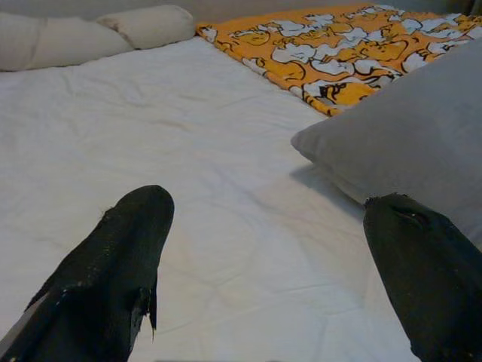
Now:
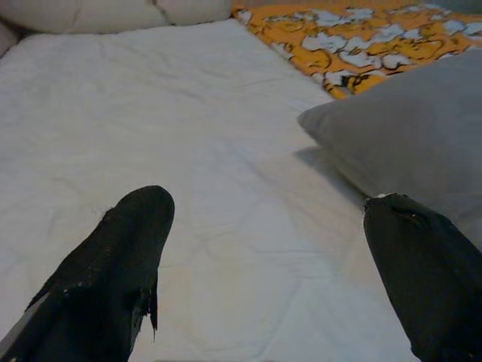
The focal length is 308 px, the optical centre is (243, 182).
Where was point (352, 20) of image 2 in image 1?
[316, 28]
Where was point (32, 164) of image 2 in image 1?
[11, 224]
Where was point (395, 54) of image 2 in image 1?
[365, 58]
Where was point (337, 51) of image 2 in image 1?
[309, 61]
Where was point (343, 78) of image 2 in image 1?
[321, 88]
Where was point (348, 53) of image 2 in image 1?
[319, 61]
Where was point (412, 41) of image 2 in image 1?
[377, 43]
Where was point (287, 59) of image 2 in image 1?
[261, 75]
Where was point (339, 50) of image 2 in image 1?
[310, 60]
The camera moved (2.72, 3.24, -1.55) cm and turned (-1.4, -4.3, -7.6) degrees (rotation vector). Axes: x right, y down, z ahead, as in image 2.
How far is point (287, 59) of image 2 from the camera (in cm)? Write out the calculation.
Match in image 1: (261, 75)
Lens distortion: small
Without the rotation = (261, 75) rotated by (1.4, 4.3, 7.6) degrees = (299, 70)
Disparity in x = 299 − 287 = 12 px
Pixels from centre = 299 − 243 = 56 px
Depth = (focal length × move right − pixels from centre × move ahead) ÷ disparity = (308 × 2.72 − 56 × (-1.55)) ÷ 12 = (837.76 − (-86.8)) ÷ 12 = 924.56 ÷ 12 = 77.0 cm
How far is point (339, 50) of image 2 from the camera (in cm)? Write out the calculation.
Match in image 1: (310, 60)
Lens distortion: small
Without the rotation = (310, 60) rotated by (1.4, 4.3, 7.6) degrees = (352, 60)
Disparity in x = 352 − 339 = 13 px
Pixels from centre = 352 − 243 = 109 px
Depth = (focal length × move right − pixels from centre × move ahead) ÷ disparity = (308 × 2.72 − 109 × (-1.55)) ÷ 13 = (837.76 − (-168.95)) ÷ 13 = 1006.71 ÷ 13 = 77.4 cm
